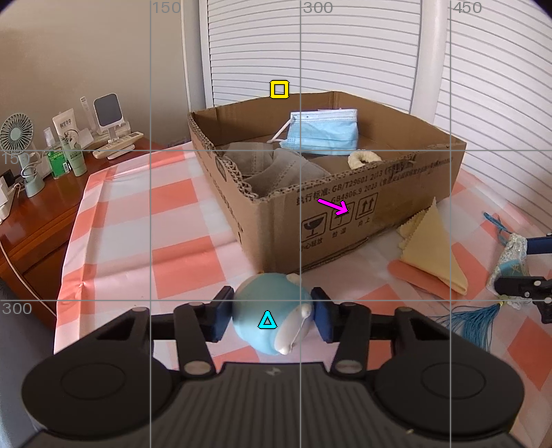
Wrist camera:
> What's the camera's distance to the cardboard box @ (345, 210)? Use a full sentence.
The picture puts the cardboard box @ (345, 210) at a depth of 17.2 cm.
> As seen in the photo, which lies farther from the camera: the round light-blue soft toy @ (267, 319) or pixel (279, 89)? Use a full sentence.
Between the round light-blue soft toy @ (267, 319) and pixel (279, 89), the more distant from the lens is pixel (279, 89).
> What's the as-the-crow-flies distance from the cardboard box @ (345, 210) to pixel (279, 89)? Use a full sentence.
The cardboard box @ (345, 210) and pixel (279, 89) are 61.5 cm apart.
